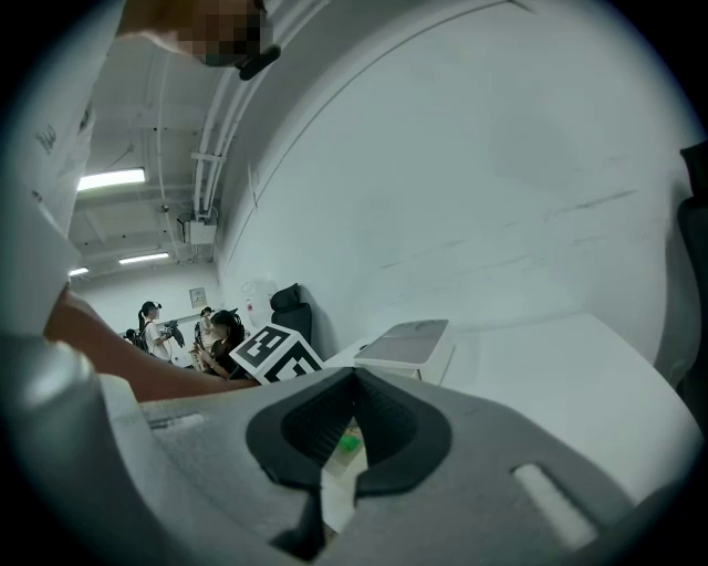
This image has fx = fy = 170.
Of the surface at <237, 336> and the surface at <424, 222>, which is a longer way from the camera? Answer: the surface at <237, 336>
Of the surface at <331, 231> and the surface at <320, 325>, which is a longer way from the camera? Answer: the surface at <320, 325>
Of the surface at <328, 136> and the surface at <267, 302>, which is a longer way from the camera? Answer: the surface at <267, 302>
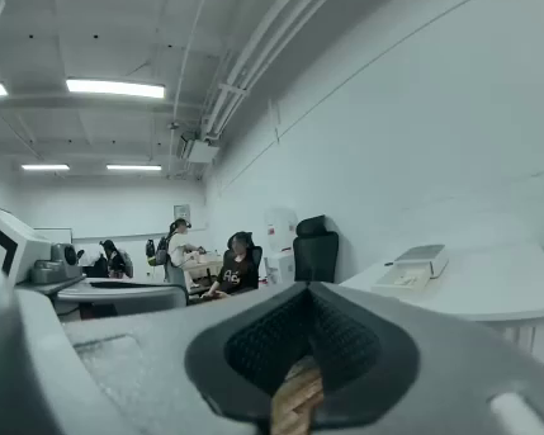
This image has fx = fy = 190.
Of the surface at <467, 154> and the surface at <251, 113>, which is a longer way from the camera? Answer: the surface at <251, 113>
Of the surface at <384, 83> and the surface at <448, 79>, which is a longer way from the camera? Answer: the surface at <384, 83>
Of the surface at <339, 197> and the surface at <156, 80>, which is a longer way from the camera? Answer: the surface at <156, 80>
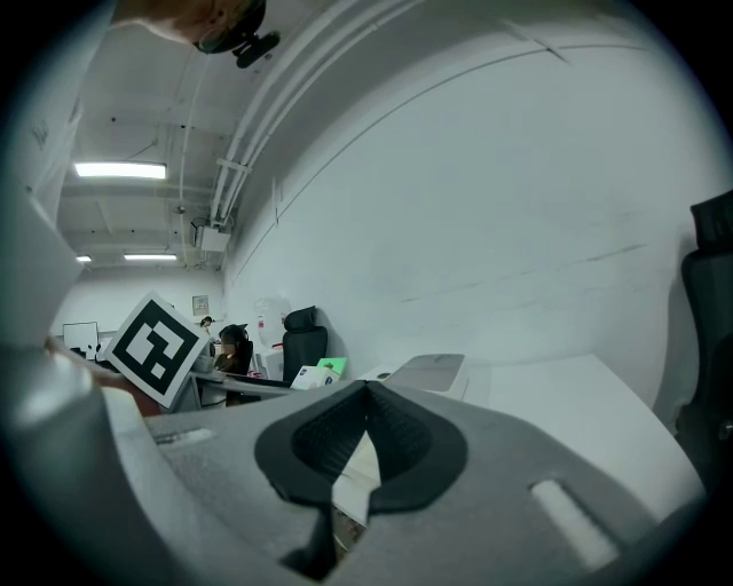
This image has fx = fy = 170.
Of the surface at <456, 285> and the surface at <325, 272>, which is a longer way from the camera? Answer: the surface at <325, 272>
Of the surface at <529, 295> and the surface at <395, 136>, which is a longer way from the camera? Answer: the surface at <395, 136>
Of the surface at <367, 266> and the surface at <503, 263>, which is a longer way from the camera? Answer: the surface at <367, 266>
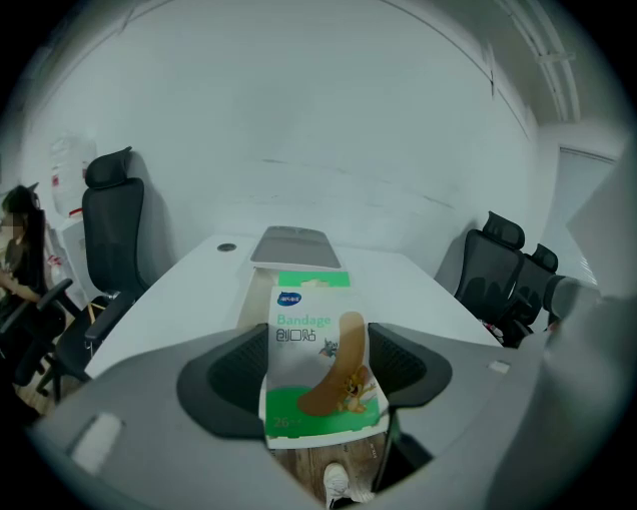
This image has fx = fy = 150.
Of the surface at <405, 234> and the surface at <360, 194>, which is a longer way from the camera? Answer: the surface at <405, 234>
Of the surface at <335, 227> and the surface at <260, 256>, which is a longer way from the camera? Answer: the surface at <335, 227>
